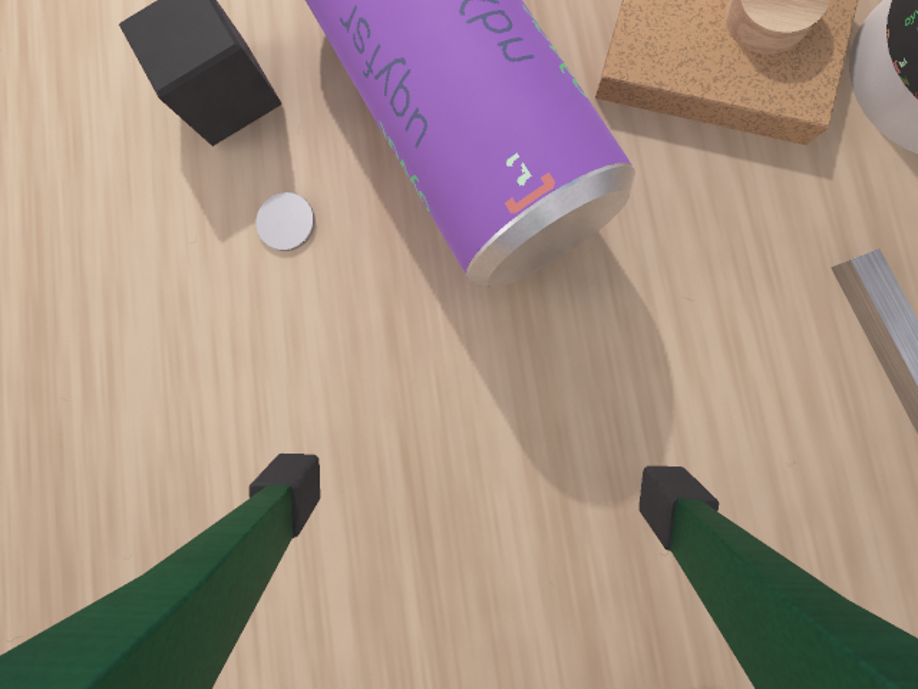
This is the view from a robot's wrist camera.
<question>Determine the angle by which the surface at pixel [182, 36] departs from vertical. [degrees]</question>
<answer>90 deg.</answer>
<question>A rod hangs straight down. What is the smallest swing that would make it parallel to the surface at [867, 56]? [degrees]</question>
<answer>0 deg.</answer>
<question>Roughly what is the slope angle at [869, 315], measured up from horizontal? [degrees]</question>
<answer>89 deg.</answer>
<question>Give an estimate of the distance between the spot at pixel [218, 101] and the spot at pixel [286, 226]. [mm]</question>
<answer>45 mm.</answer>
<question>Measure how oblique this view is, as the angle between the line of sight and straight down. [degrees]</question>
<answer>8 deg.</answer>
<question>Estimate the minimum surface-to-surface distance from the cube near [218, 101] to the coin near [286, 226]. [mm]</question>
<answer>29 mm.</answer>
